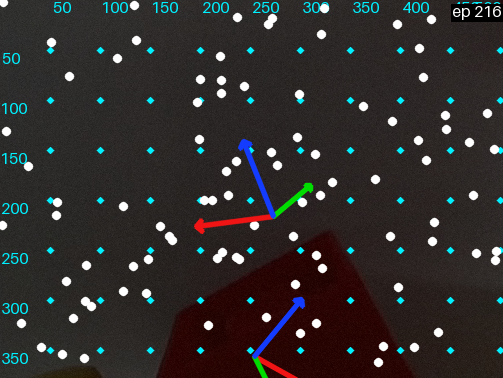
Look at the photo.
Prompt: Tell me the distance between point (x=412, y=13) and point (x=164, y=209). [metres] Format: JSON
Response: {"result_m": 0.06}

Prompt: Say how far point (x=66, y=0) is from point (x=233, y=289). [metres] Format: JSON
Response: {"result_m": 0.06}

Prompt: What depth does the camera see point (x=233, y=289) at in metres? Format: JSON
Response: {"result_m": 0.12}

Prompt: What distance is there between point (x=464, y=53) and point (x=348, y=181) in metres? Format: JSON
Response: {"result_m": 0.03}

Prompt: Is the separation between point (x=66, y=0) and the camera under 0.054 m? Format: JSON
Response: {"result": false}

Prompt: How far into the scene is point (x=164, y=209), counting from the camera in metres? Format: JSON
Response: {"result_m": 0.13}

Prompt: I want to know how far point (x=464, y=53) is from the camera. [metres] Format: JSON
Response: {"result_m": 0.12}

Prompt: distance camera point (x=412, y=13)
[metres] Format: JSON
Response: {"result_m": 0.12}

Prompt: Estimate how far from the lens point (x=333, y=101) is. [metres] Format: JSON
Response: {"result_m": 0.12}

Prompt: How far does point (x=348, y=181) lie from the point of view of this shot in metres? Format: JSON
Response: {"result_m": 0.12}

